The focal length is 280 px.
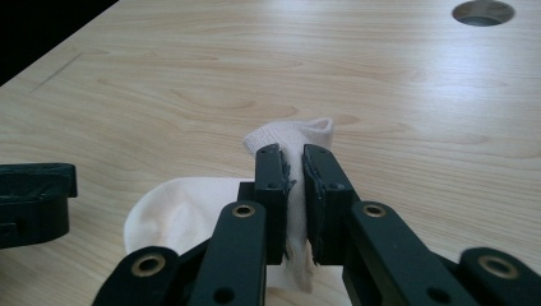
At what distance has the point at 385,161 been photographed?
187 millimetres

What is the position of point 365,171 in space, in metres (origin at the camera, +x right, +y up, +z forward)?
(0.064, -0.013, 0.185)

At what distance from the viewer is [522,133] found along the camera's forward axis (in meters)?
0.18

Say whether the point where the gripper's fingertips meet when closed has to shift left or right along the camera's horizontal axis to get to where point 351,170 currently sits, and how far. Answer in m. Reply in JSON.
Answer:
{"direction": "right", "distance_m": 0.046}

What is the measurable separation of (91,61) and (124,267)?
404 mm

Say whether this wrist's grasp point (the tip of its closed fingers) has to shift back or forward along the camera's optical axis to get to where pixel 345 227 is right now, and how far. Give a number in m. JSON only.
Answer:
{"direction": "back", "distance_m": 0.036}

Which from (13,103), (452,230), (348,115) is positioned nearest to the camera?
(452,230)

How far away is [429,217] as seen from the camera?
158 mm

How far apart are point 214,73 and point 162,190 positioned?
0.466 feet

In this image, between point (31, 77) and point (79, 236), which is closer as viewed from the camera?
point (79, 236)

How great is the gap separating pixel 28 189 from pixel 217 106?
5.84 inches

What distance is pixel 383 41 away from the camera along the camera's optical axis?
0.27 metres

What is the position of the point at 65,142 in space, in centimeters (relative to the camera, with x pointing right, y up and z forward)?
(-20.2, 1.0, 27.2)

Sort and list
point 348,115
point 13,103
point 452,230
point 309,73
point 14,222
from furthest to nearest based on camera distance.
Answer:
1. point 13,103
2. point 309,73
3. point 348,115
4. point 452,230
5. point 14,222

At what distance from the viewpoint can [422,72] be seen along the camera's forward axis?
0.759 ft

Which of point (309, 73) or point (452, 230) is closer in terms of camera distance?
point (452, 230)

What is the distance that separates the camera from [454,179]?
6.66 inches

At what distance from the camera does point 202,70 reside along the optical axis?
0.30 metres

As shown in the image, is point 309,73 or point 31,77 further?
point 31,77

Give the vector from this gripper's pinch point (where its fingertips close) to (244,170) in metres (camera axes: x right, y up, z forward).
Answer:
(-0.028, -0.006, 0.093)

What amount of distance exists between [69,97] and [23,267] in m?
0.20

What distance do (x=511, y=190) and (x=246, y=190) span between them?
162 mm

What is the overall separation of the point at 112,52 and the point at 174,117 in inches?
7.65

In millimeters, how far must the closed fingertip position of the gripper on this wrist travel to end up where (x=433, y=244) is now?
98

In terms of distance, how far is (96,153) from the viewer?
0.25 m

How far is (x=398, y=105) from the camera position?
0.21m

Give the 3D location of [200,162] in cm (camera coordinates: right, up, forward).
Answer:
(-5.4, -0.8, 21.9)
